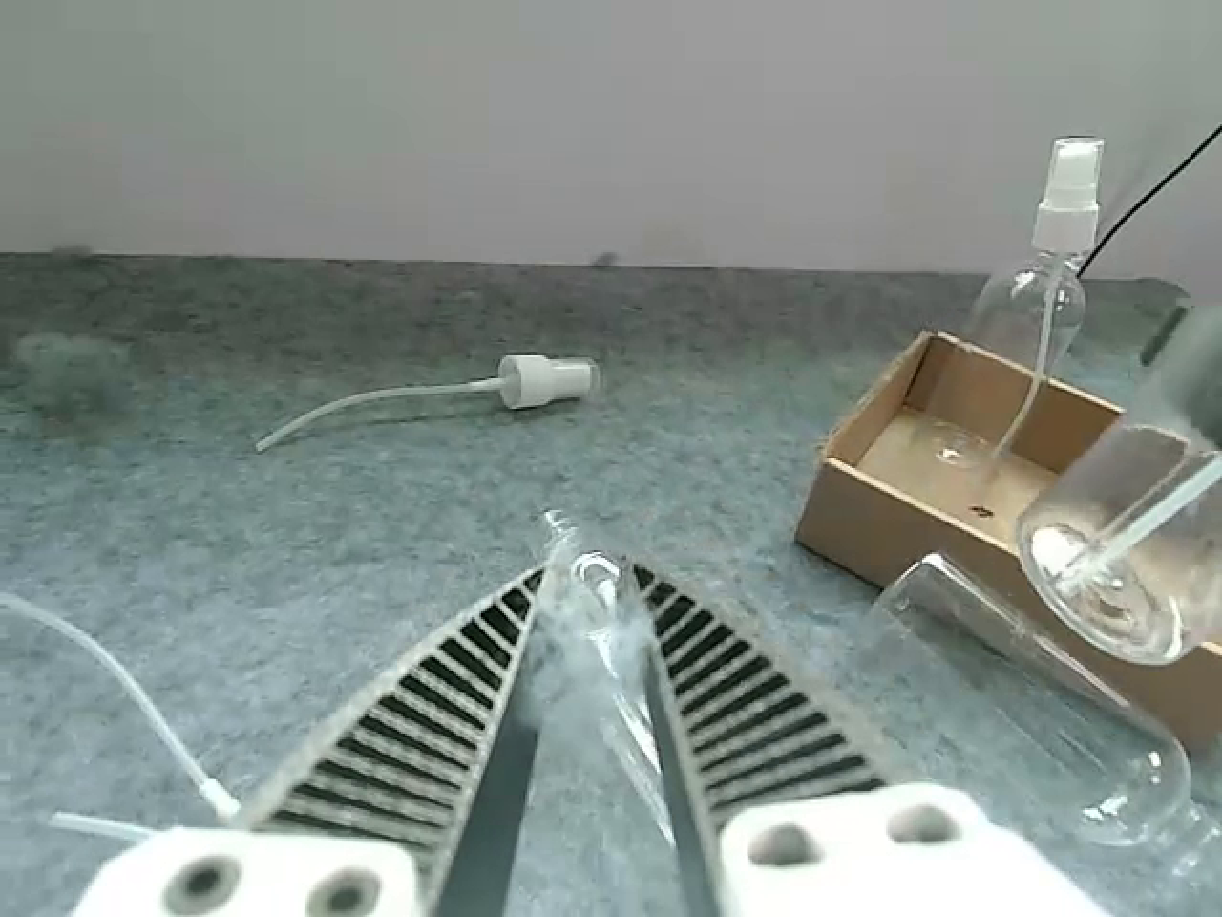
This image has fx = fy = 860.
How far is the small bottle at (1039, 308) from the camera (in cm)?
35.4
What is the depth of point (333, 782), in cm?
9.0
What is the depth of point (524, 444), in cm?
35.6
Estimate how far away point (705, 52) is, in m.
0.454
